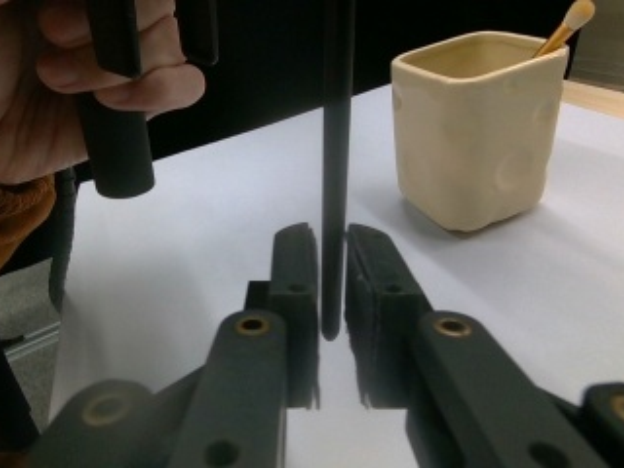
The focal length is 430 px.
Q: Please verify whether the lens is less than 230 cm from the point at (41, 351).
A: Yes.
Q: Which is nearer in depth, the point at (90, 357) or the point at (502, 410)? Answer in a sentence.
A: The nearer to the camera, of the point at (90, 357) and the point at (502, 410), is the point at (502, 410).
Q: Which is the far one, the point at (564, 266) or the point at (595, 36)? Answer in a sentence.
A: Looking at the point at (564, 266) and the point at (595, 36), the one further back is the point at (595, 36).
Q: Guess how far the point at (238, 307) is from the lens. Answer in a sentence.
A: The photo places the point at (238, 307) at a depth of 27.8 cm.
